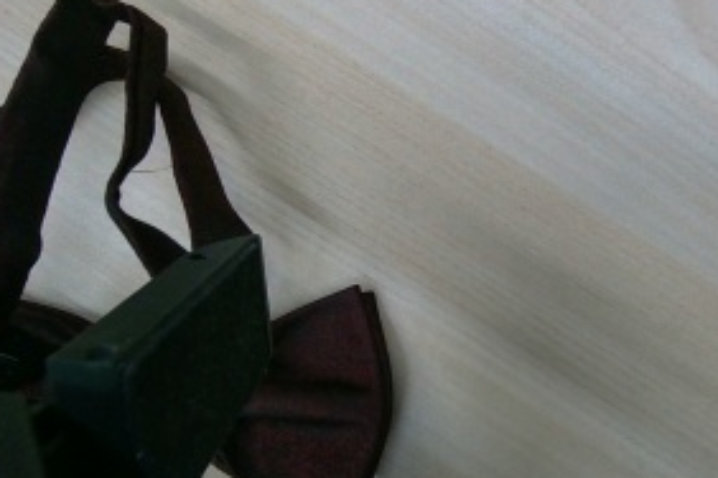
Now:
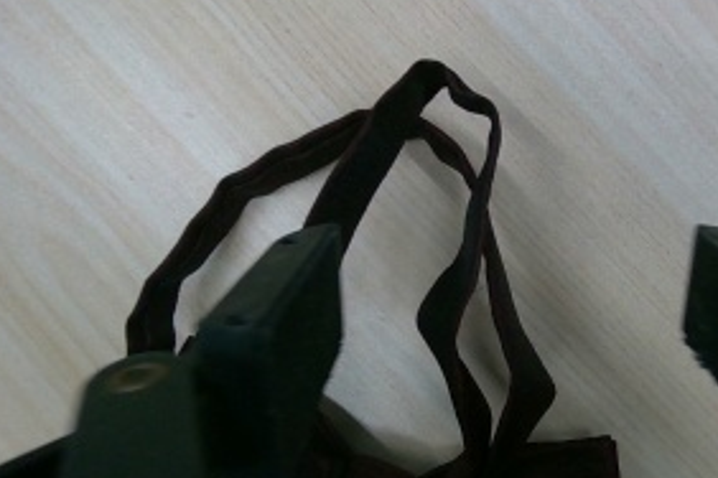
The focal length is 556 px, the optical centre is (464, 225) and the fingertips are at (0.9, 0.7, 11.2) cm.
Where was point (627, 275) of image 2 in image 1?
[353, 146]
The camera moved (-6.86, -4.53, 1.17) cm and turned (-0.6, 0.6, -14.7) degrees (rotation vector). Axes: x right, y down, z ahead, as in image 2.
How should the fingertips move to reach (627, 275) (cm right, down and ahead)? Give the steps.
Match in image 1: (353, 146)
Lens distortion: small
Corrected for the turn = (353, 146) rotated by (0.6, -0.6, 14.7) degrees = (371, 114)
Disparity in x = 371 - 627 = -256 px
Pixels from centre = 371 - 464 = -93 px
Depth = (focal length * move right - pixels from centre * move ahead) / disparity = (556 * (-6.86) - (-93) * 1.17) / (-256) = (-3814.16 - (-108.81)) / (-256) = -3705.35 / (-256) = 14.5 cm
Right of the camera = (x - centre x) * depth / focal length = (627 - 464) * 14.5 / 556 = 4.3 cm
Down from the camera = (y - centre y) * depth / focal length = (275 - 225) * 14.5 / 556 = 1.3 cm
From the fingertips = (right, down, depth) - fingertips = (4.3, 1.3, 14.5) - (0.9, 0.7, 11.2) = (3.4, 0.6, 3.3) cm
Between the fingers? no
